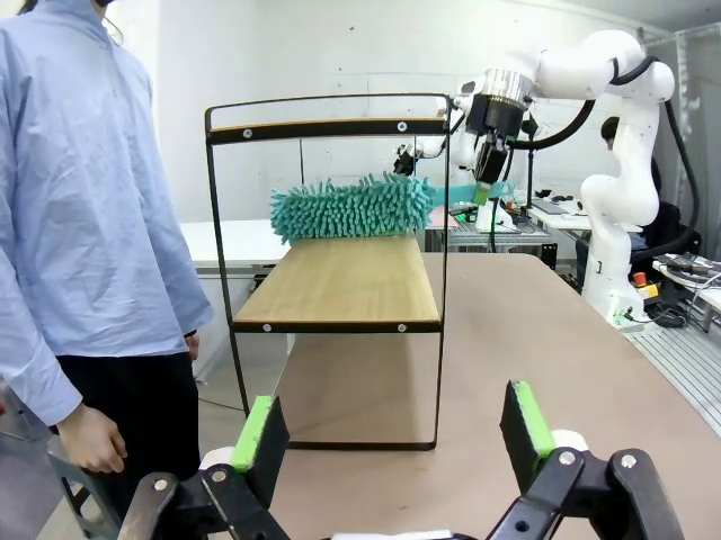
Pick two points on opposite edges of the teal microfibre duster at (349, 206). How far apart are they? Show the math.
True span ≈ 27.1 cm
Opposite edges: (272, 212), (433, 201)
Apparent span = sqrt((433 - 272)^2 + (212 - 201)^2) = 161 px
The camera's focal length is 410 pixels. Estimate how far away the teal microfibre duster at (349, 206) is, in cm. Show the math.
Distance from the camera = focal length * true span / apparent span = 410 * 27.1 / 161 = 69.0 cm
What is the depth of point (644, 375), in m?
0.522
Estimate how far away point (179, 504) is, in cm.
8.9
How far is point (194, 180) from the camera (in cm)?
209.9
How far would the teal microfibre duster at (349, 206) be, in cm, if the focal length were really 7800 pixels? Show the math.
Distance from the camera = focal length * true span / apparent span = 7800 * 27.1 / 161 = 1312.9 cm
